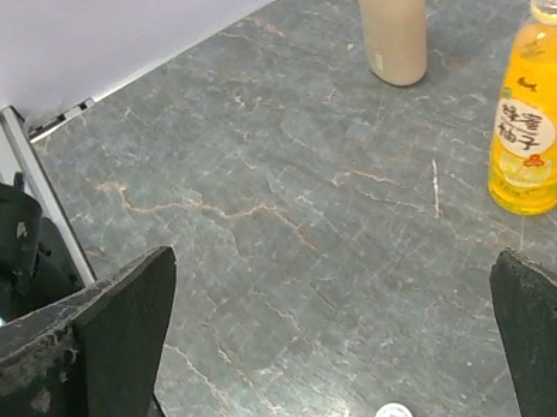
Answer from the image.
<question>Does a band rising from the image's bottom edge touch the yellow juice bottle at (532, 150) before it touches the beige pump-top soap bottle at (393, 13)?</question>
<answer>Yes</answer>
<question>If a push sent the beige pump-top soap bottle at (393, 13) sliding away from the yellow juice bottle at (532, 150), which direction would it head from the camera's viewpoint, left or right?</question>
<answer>Left</answer>
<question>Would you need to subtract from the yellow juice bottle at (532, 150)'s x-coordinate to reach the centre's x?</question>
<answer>Yes</answer>
